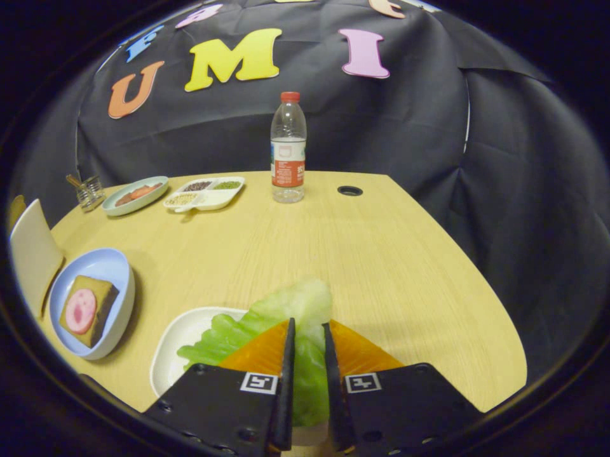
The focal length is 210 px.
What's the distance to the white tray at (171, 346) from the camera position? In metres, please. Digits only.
0.121
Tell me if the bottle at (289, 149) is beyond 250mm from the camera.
Yes
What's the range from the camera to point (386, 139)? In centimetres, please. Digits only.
63.3
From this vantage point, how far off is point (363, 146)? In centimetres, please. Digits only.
65.6
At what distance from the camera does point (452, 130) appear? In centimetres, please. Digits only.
53.2
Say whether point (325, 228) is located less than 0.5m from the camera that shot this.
Yes
